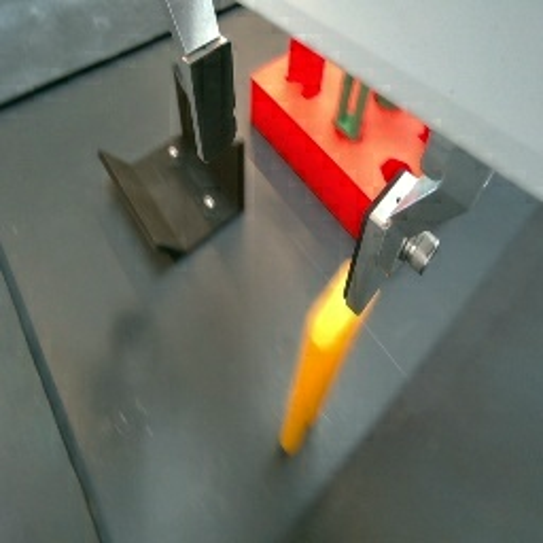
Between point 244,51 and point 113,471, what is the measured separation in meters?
0.453

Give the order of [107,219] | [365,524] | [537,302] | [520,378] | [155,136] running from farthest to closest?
[155,136] → [107,219] → [537,302] → [520,378] → [365,524]

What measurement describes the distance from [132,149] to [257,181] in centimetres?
15.7

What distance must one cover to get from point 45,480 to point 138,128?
0.312m

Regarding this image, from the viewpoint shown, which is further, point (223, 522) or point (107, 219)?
point (107, 219)

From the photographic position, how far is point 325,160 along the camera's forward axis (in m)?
0.348

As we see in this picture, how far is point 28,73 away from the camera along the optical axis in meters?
0.431

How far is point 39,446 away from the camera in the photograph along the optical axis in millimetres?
236

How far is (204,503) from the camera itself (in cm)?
24.6

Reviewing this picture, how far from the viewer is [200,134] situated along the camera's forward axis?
0.169 metres

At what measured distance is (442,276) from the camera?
34.4 cm

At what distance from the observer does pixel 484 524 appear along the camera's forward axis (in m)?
0.177

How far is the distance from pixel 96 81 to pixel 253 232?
29.5 cm

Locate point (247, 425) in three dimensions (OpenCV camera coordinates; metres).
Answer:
(-0.015, 0.095, 0.272)

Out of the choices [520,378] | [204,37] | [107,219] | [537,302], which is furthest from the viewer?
[107,219]

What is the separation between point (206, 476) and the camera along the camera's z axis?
0.254 meters

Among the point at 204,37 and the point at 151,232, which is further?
the point at 151,232

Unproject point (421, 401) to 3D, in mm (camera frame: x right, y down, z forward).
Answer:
(123, 78, 260)

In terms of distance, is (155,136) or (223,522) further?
(155,136)

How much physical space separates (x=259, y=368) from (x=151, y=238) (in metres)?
0.132

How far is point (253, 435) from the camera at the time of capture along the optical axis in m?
0.269

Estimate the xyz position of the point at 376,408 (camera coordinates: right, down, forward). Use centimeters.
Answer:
(9.5, 8.8, 28.3)

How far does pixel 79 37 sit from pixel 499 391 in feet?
1.866
